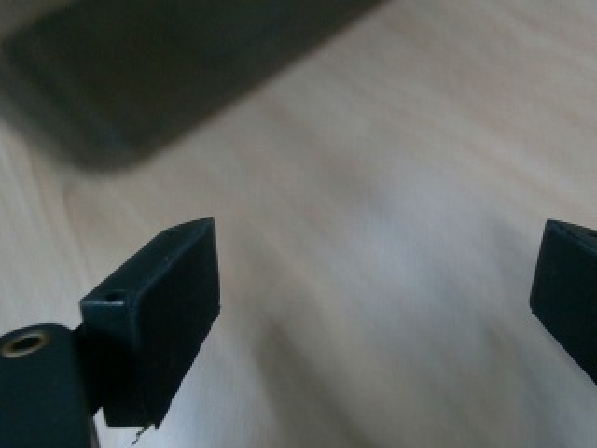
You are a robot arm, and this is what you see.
* **point (491, 413) camera depth:** 0.099 m.
* **nearest pick (point (73, 99), point (333, 172)):** Point (333, 172).
* **distance point (170, 419) to point (333, 172):** 0.090 m.
* **lens-to-point (308, 316) distance:** 0.118 m.
* **camera distance difference point (316, 230) vs point (170, 419):** 0.021 m.
* **point (34, 152) z-depth:** 0.166 m.
* **Distance (point (34, 152), point (491, 413)):** 0.182 m.
